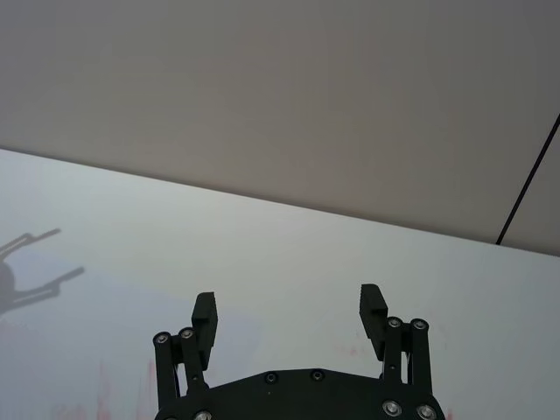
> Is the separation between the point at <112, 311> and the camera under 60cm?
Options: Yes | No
Yes
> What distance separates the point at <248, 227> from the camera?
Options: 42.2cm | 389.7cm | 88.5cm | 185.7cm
42.2cm
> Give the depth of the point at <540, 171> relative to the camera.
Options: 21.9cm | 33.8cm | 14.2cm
33.8cm
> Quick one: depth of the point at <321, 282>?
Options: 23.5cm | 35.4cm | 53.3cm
35.4cm
